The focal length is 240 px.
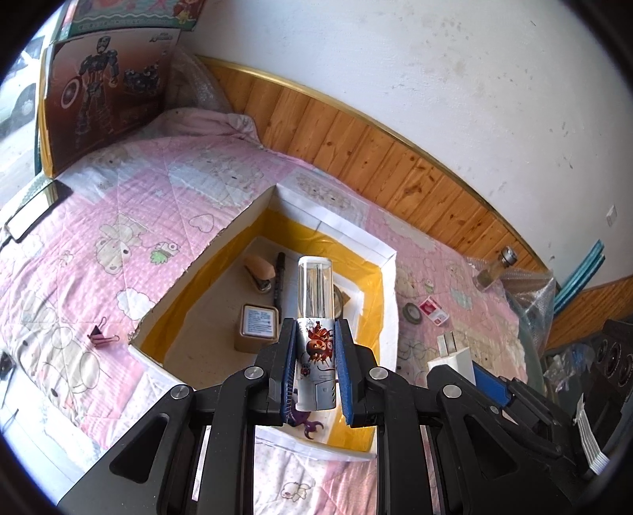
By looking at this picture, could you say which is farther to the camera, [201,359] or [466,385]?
[201,359]

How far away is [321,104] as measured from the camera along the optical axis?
0.593 m

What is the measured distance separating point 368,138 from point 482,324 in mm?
643

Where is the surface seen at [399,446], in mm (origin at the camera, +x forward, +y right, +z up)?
(46, 22, -47)

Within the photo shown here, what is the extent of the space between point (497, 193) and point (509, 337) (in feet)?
1.612

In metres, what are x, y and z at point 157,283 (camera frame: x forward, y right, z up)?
(0.296, -0.222, -0.029)

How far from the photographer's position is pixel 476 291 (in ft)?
2.289

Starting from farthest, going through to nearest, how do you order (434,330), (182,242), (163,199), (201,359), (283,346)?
(434,330) → (163,199) → (182,242) → (201,359) → (283,346)

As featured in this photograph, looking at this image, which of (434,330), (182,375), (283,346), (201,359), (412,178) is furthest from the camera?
(412,178)

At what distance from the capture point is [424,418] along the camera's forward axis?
0.063 meters

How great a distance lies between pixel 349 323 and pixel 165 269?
30.4 centimetres

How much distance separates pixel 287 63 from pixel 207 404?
0.770 metres

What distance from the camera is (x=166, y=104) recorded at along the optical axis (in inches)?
22.10

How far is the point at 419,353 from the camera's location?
0.414 metres

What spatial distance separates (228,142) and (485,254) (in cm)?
98.3

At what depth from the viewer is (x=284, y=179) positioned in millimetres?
619

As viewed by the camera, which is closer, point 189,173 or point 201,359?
point 201,359

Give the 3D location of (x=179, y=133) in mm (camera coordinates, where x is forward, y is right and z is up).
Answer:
(548, -380, 369)

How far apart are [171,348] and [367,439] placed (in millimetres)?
236

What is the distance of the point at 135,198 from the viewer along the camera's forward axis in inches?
14.50

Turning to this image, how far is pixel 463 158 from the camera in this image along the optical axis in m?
0.597

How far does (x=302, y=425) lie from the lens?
24.9cm

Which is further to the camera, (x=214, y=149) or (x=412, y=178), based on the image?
(x=412, y=178)
